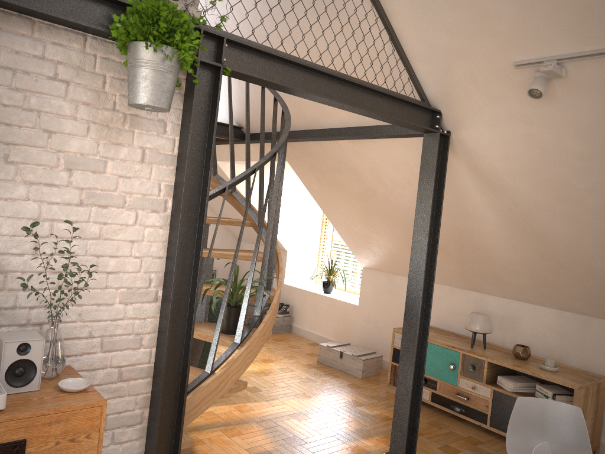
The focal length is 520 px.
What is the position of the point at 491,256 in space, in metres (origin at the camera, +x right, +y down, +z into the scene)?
(1.66, 0.45, 4.59)

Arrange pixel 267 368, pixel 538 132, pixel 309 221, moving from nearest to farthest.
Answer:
pixel 538 132 < pixel 267 368 < pixel 309 221

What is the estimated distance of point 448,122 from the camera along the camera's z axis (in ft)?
12.1

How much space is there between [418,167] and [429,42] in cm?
123

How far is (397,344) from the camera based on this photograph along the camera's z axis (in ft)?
16.9

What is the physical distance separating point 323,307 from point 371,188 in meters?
2.44

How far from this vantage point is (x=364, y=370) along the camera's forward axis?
18.2 feet

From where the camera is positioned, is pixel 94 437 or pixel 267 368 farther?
pixel 267 368

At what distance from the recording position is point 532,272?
174 inches

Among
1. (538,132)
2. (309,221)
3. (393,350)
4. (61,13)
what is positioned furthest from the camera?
(309,221)

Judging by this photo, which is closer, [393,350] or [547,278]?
[547,278]

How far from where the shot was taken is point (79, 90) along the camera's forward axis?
2177 millimetres

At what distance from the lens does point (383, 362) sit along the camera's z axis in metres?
5.98

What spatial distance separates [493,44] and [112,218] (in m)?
2.28

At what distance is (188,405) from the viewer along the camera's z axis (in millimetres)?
2738

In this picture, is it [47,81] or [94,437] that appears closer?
[94,437]

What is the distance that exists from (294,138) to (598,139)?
2560 millimetres

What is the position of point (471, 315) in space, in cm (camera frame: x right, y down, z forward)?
(153, 101, 474)

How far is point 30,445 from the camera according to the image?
67.5 inches

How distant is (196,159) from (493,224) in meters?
2.72

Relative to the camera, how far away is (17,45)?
2018 mm

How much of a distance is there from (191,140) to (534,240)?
2900 mm

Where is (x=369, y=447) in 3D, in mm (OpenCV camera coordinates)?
(500, 1813, 3907)
